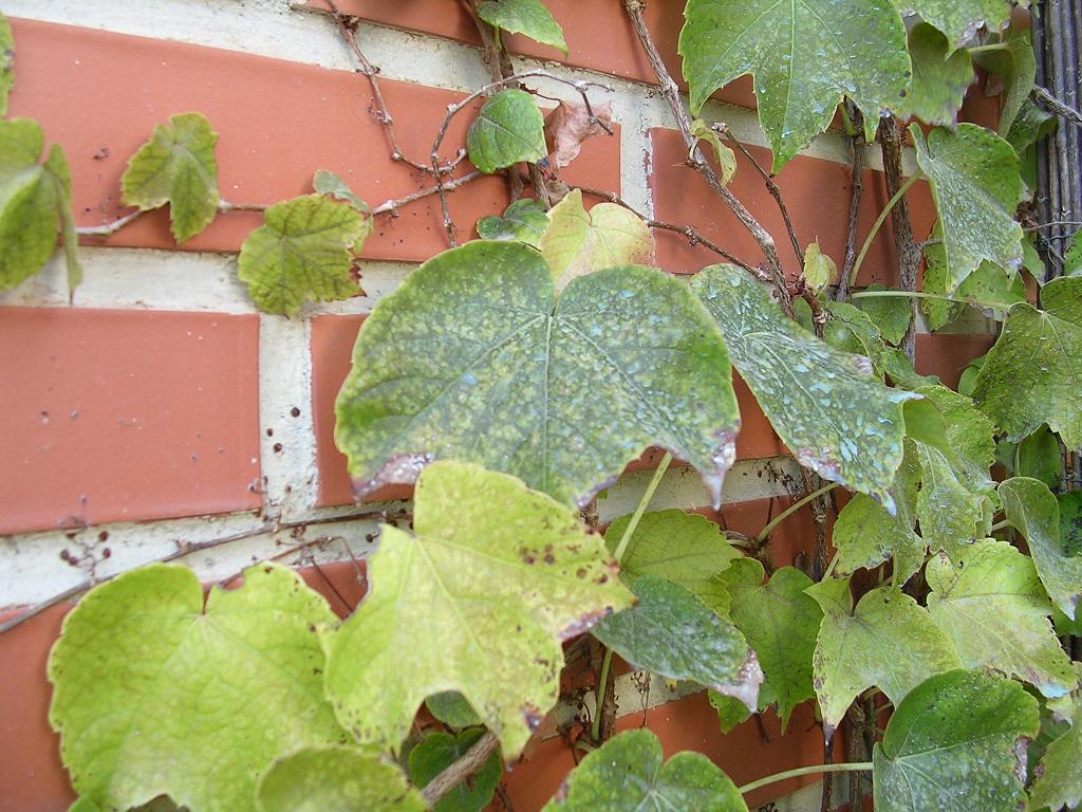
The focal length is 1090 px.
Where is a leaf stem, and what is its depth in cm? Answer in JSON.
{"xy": [807, 772], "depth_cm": 46.0}
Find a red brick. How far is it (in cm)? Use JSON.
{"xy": [254, 132], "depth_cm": 37.8}
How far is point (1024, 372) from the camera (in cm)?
55.9
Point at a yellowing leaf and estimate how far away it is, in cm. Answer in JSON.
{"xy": [468, 609], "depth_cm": 33.1}
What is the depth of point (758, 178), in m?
0.515
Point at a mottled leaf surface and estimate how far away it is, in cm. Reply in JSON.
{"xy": [534, 374], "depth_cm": 36.3}
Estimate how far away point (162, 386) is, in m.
0.359
